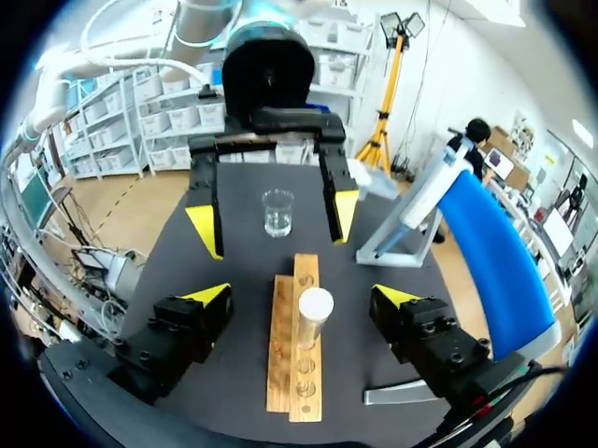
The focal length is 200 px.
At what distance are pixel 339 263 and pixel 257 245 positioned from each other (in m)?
0.177

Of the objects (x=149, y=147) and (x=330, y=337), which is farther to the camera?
(x=149, y=147)

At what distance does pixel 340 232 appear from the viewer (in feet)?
0.458

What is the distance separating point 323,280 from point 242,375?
0.755ft

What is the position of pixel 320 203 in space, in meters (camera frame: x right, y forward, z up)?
(0.049, 0.533, 0.038)

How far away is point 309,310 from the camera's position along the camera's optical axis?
11.0cm

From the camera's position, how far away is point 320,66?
4.178 feet

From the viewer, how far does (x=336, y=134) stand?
0.154 metres

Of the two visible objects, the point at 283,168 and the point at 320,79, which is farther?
the point at 320,79

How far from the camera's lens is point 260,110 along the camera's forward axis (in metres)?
0.142

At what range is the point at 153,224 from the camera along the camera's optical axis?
1.374 meters

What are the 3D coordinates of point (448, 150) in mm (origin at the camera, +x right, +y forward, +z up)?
(176, 182, 82)

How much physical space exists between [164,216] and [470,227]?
1933 mm

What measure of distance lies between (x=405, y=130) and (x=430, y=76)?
2.810ft

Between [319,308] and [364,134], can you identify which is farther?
[364,134]

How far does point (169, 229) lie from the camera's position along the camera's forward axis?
411 mm

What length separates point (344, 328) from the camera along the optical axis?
29.3 centimetres
